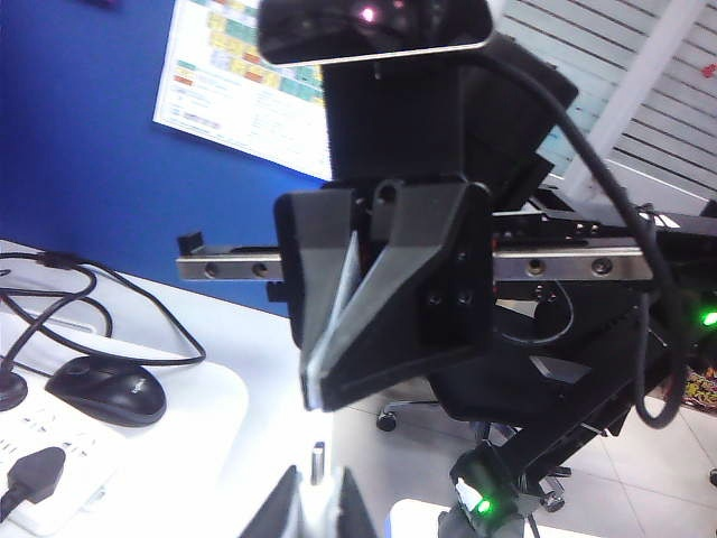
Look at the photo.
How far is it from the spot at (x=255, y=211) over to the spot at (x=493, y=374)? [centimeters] 92.1 cm
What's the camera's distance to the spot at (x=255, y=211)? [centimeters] 69.5 cm
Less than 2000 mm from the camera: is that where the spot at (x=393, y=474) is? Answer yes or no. yes
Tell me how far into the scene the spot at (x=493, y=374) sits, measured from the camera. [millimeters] 1382 mm
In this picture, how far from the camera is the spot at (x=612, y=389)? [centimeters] 46.0 cm
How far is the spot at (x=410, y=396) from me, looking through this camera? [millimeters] 1873 mm
